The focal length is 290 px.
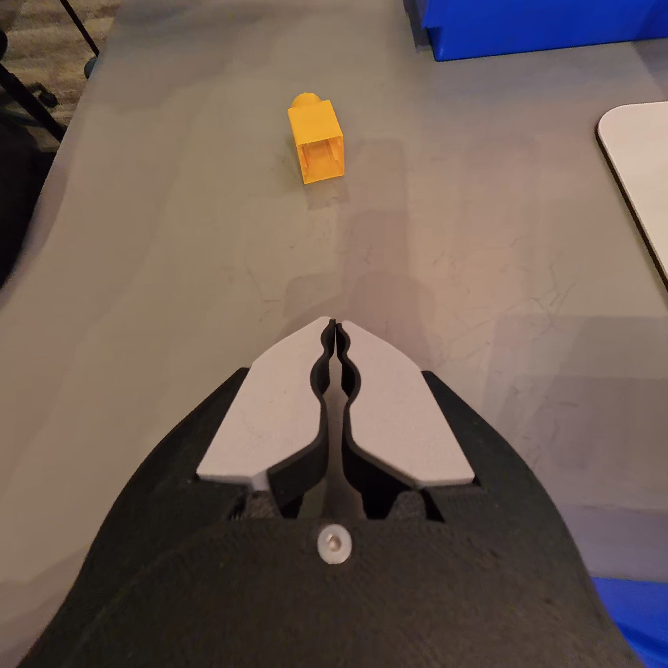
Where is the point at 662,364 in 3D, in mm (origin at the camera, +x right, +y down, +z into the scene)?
(178, 17, 158)

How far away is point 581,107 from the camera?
0.232 meters

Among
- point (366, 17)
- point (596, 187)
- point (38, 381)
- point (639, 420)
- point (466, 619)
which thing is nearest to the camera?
point (466, 619)

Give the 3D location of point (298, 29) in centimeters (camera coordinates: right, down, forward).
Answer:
(-3.5, -30.3, 29.6)

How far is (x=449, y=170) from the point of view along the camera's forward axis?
218 millimetres

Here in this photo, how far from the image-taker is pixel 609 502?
13.7cm

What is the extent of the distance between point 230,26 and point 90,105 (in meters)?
0.163

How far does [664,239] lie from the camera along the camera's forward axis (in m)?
0.182

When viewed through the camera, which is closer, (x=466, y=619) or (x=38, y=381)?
(x=466, y=619)

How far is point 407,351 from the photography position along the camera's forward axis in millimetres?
171

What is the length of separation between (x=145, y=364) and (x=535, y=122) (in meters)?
0.331

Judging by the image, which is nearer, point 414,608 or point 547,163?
point 414,608

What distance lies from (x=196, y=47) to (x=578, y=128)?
35.4cm

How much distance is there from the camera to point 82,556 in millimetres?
142

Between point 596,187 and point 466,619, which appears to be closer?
point 466,619

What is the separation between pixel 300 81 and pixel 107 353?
10.89 inches

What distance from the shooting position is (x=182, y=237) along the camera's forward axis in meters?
0.212

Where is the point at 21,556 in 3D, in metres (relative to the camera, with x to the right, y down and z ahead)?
(-0.157, 0.112, 0.144)

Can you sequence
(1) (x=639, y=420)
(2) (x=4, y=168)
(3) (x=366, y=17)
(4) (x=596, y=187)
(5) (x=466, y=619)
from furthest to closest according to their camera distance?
(3) (x=366, y=17)
(2) (x=4, y=168)
(4) (x=596, y=187)
(1) (x=639, y=420)
(5) (x=466, y=619)

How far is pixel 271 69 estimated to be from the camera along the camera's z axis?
27.6 cm

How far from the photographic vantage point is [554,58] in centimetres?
25.5

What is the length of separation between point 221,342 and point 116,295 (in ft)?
0.280

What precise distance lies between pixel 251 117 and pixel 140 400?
242 mm
